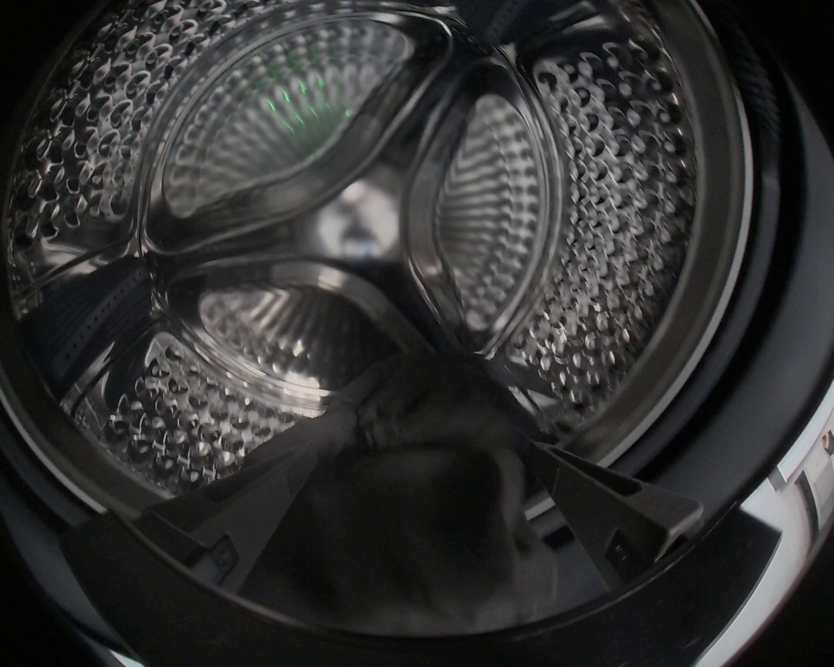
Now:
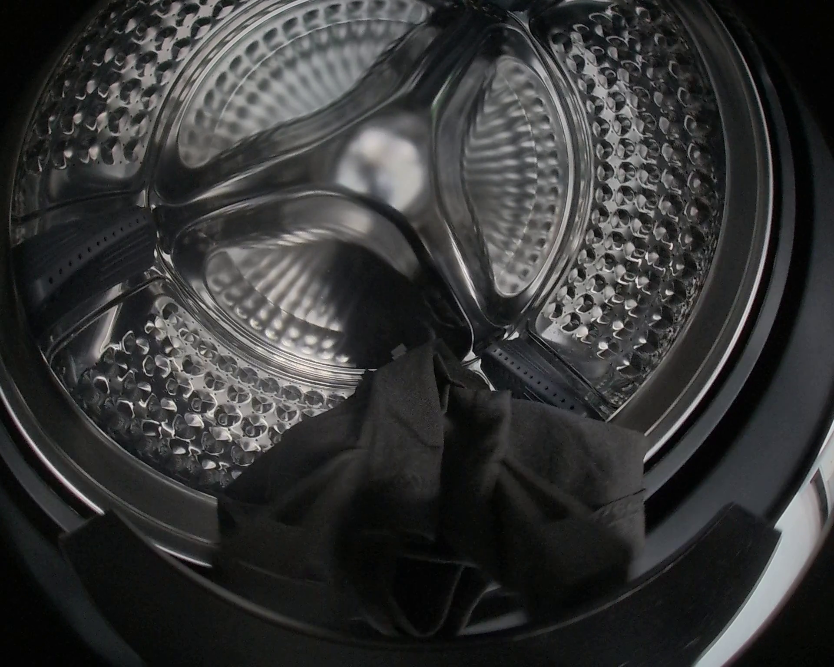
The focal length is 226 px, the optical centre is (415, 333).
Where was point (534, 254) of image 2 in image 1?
[506, 286]
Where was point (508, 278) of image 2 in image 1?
[480, 309]
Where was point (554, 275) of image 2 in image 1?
[523, 308]
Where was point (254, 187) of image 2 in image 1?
[242, 244]
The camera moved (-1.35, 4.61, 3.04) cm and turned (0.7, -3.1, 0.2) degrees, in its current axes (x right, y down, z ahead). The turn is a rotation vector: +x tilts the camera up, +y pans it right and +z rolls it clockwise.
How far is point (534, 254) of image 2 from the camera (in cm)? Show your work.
Match in image 1: (506, 286)
Lens distortion: too large to triangulate
Depth by eye ≈ 25.9 cm
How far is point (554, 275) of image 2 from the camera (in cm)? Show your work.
Match in image 1: (523, 308)
Lens distortion: too large to triangulate
Depth by eye ≈ 26.2 cm
